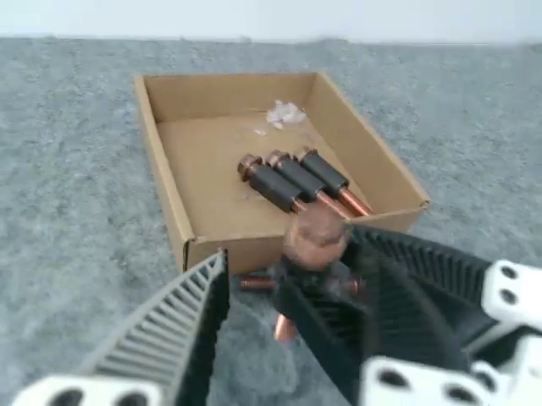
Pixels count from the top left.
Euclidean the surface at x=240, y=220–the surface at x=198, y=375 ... 17.5 cm
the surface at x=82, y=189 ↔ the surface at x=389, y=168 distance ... 20.8 cm
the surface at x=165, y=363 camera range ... 8.2 cm
